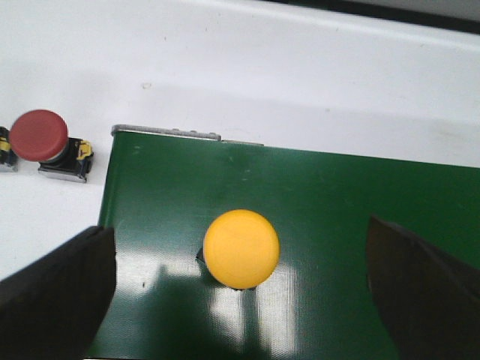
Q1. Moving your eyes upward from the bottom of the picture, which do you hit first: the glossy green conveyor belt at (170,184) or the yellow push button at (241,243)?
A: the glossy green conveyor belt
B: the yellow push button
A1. B

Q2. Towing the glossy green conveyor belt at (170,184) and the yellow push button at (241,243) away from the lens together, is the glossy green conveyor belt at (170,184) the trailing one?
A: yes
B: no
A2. B

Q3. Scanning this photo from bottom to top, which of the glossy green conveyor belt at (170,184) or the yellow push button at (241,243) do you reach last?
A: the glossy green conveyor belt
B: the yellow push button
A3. A

